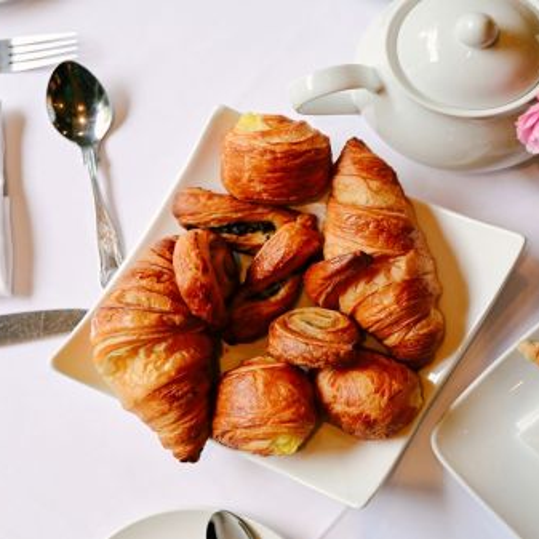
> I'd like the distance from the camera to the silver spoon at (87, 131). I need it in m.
0.836
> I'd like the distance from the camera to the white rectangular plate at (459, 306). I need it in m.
0.767
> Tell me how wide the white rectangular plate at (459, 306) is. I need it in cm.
25.4
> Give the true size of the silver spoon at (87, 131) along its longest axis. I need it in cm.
15.5
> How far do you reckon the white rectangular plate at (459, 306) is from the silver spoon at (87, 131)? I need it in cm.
28.8
